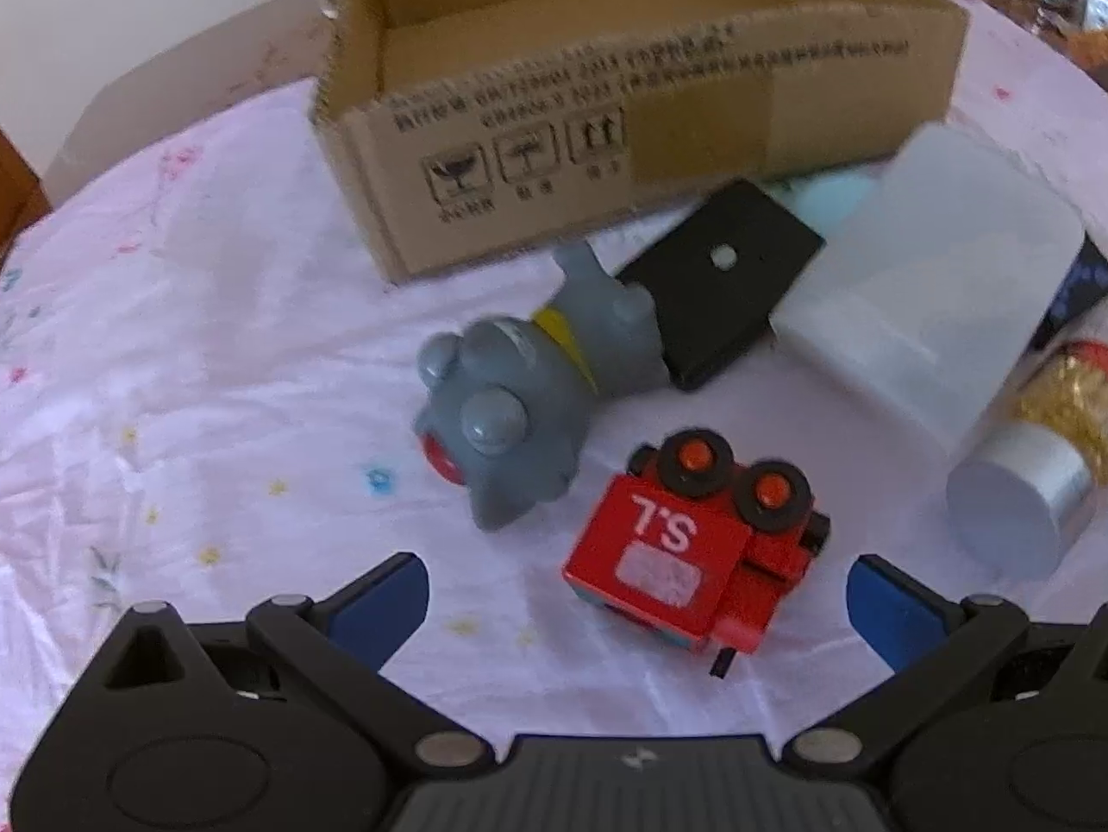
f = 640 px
Give your best guess for how wide the red toy truck is.
=> Roughly 4.9 cm
I'm trying to tell which is farther from the camera, the cardboard box seen at (523,78) or the red toy truck.
=> The cardboard box
Estimate, in the real 3D scene, the distance from the red toy truck seen at (696,545) to the cardboard box seen at (523,78).
=> Roughly 14.3 cm
